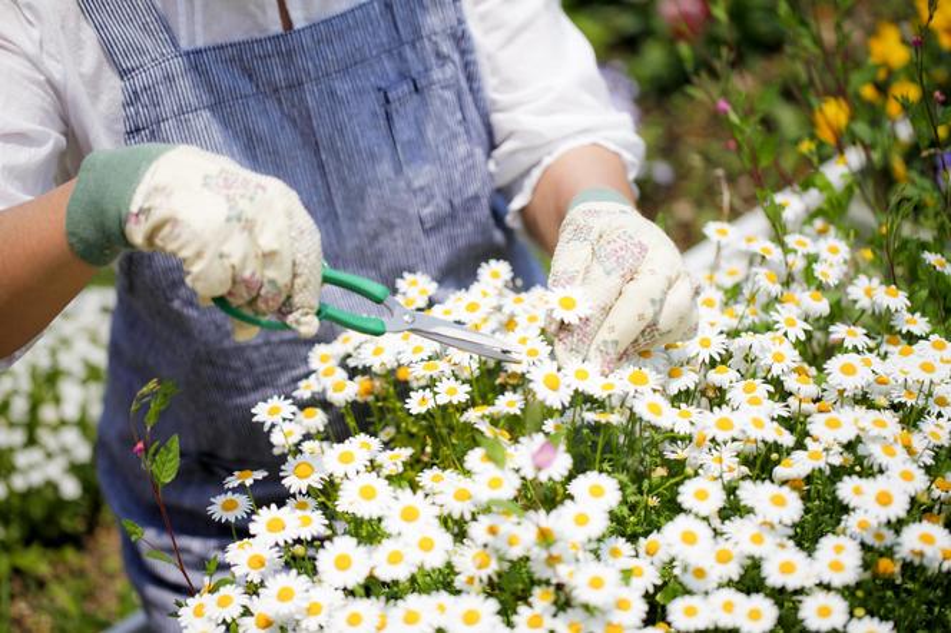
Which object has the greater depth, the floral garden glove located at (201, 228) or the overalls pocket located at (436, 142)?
The more distant is the overalls pocket.
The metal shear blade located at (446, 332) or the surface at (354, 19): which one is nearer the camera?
the metal shear blade located at (446, 332)
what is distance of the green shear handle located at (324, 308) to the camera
Somewhere near 87.8 centimetres.
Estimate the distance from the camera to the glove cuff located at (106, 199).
Maybe 85.5 centimetres.
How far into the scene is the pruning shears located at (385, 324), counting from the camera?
Roughly 89.8 centimetres.
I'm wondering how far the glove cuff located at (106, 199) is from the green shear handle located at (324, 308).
Close to 14.9 centimetres.
